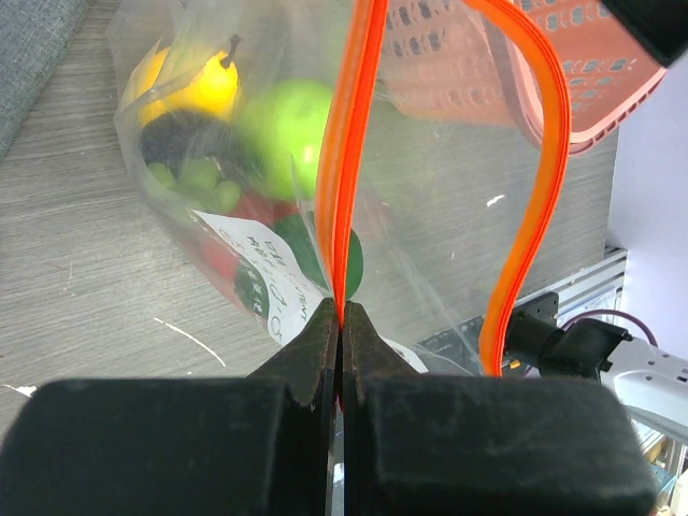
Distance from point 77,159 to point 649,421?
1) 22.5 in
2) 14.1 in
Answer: 1
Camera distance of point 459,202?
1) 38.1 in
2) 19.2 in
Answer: 2
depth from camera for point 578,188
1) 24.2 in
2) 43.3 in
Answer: 1
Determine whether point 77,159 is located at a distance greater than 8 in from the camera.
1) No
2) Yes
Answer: 2
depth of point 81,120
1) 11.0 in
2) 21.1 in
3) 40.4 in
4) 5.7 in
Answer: 1
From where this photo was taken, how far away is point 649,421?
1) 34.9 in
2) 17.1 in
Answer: 2
